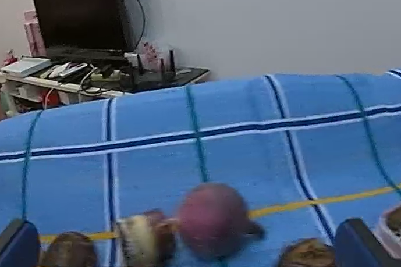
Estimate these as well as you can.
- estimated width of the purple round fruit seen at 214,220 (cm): 5
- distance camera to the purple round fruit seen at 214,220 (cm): 22
